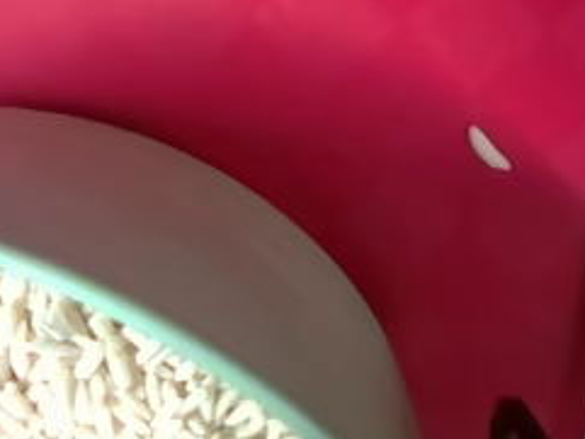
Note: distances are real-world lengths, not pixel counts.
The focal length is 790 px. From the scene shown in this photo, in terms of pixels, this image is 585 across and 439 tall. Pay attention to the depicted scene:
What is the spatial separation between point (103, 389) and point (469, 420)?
0.169ft

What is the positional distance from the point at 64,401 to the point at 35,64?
0.043 metres

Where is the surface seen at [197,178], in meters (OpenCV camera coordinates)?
(-0.011, -0.005, 0.099)

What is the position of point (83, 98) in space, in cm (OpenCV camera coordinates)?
(-2.5, -1.5, 10.3)

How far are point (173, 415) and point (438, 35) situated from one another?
60mm

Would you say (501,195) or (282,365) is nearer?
(282,365)

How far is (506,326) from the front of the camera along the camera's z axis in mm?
109

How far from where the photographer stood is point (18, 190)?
7.9 centimetres

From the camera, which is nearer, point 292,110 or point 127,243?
point 127,243

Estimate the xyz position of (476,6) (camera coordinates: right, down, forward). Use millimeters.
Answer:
(22, -25, 89)

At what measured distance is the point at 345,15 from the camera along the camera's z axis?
0.303 feet

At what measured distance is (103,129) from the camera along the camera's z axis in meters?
0.102

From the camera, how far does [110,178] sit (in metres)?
0.088

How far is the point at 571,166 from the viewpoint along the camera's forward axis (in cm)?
9.6

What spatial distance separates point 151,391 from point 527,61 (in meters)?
0.064

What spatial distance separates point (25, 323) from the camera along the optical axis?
11.0cm

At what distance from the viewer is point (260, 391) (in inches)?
2.75

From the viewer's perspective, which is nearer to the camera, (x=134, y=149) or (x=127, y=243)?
(x=127, y=243)

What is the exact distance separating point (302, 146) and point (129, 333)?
3.3cm

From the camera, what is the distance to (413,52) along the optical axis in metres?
0.093

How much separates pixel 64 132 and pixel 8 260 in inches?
1.22
